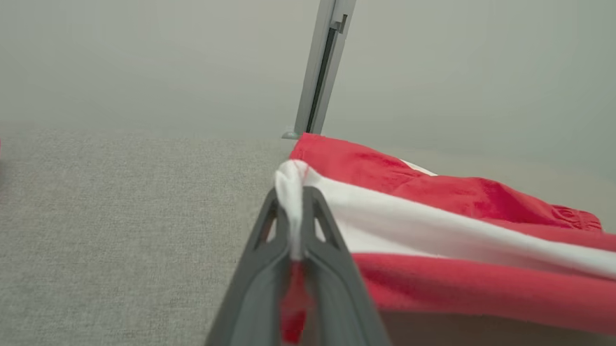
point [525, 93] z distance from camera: 83.6 centimetres
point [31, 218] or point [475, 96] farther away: point [475, 96]
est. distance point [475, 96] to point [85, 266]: 84.2 centimetres
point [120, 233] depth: 23.8 centimetres
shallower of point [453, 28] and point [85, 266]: point [85, 266]
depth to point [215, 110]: 72.3 centimetres
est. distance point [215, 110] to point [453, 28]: 52.8 centimetres
